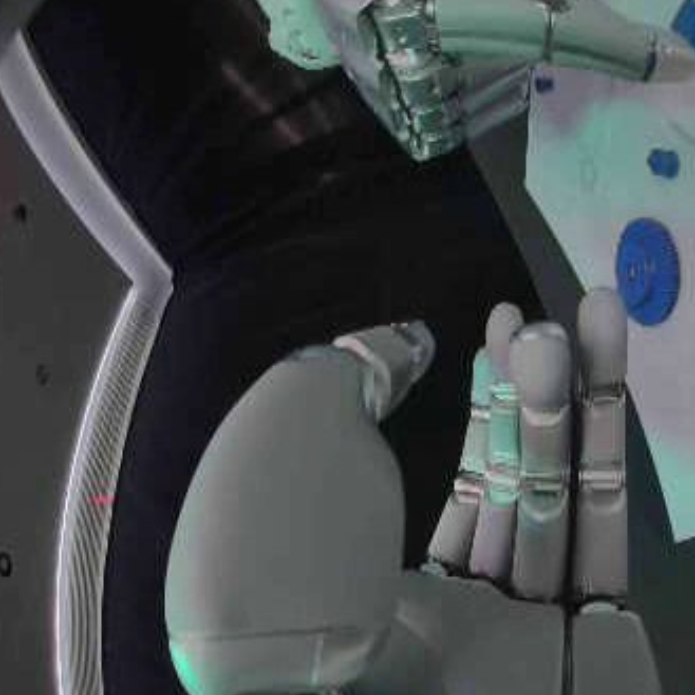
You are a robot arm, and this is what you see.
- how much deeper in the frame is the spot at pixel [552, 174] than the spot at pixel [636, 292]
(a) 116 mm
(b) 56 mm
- a
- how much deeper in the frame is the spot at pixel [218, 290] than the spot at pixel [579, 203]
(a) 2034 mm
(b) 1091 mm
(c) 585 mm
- b
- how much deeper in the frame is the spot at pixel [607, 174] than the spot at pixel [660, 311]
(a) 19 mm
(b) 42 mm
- b
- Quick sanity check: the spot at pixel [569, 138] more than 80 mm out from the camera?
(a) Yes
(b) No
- a
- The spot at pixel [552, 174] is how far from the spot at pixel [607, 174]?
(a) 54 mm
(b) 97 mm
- b
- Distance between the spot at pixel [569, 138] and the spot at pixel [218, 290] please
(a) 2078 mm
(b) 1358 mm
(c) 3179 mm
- b
